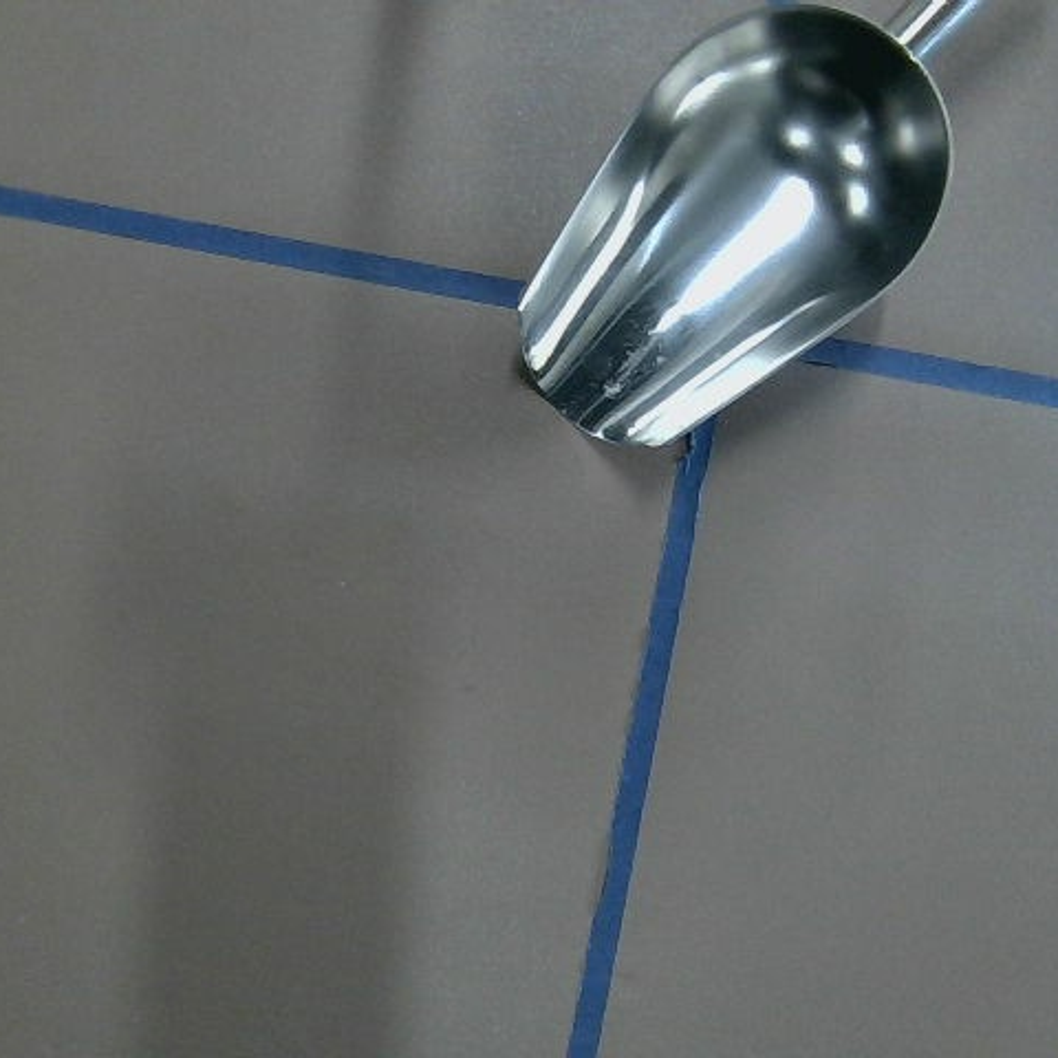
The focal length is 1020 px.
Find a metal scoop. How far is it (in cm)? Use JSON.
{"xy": [770, 188], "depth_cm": 33.5}
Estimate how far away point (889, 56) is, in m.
0.315
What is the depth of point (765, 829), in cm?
35.7
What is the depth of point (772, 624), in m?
0.357
